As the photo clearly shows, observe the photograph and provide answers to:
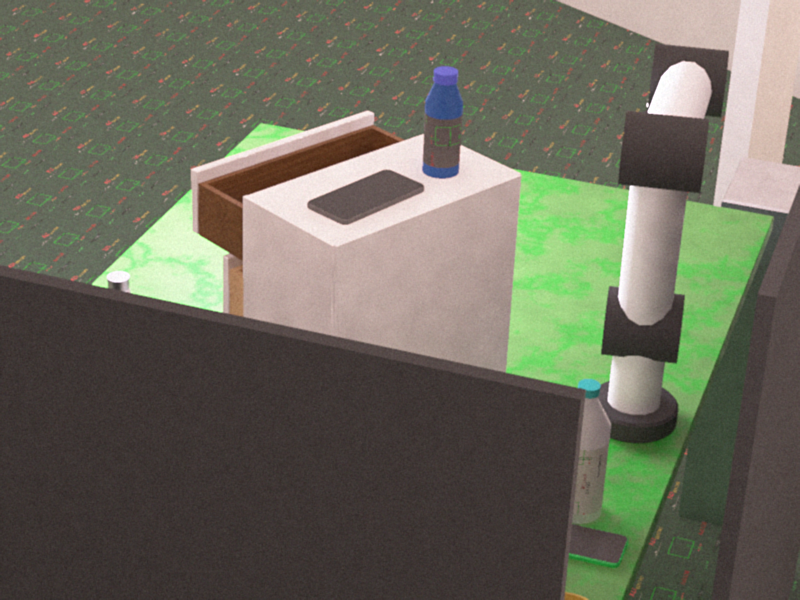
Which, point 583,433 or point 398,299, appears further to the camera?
point 583,433

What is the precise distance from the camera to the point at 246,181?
8.018ft

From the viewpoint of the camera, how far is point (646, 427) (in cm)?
275.6

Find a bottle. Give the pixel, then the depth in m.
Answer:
(443, 126), 2.346 m

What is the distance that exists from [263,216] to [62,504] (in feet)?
1.48

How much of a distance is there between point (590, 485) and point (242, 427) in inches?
30.38

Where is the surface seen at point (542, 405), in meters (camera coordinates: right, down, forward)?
(0.137, 0.101, 1.794)

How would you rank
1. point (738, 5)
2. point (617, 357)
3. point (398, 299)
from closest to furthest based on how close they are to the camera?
1. point (398, 299)
2. point (617, 357)
3. point (738, 5)

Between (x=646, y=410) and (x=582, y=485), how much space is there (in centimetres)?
26.2

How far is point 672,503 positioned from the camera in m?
4.02

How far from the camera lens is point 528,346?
3.01 meters

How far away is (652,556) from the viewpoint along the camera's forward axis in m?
3.85

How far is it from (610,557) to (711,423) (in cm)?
137.8

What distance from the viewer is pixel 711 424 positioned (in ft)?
12.61

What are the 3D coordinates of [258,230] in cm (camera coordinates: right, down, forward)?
(-17.5, -8.6, 231.2)

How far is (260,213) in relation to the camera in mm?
2298

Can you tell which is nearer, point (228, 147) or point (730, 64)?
point (228, 147)

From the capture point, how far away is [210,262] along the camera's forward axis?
3214 mm
